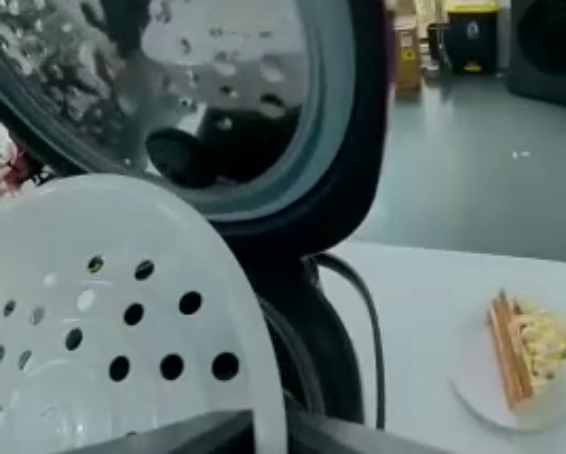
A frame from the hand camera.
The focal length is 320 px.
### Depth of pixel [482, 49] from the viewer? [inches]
80.3 in.

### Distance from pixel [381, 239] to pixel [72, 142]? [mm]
~1341 mm

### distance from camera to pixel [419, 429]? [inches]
It's about 10.0 in away.

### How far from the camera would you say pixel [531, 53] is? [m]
1.601 m.

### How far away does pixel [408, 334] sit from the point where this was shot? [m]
Pixel [408, 334] sits about 0.327 m away.

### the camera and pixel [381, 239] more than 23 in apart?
yes

